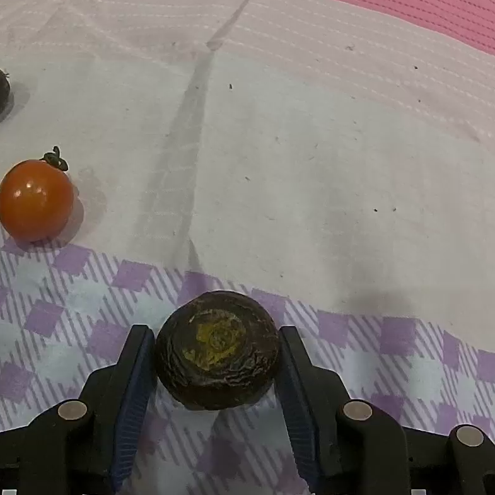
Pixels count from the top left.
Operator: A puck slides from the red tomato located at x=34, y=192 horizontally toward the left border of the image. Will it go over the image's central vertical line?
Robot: no
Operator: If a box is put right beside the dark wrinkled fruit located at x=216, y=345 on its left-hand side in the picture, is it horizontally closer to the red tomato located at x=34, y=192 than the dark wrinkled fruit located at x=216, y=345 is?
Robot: yes
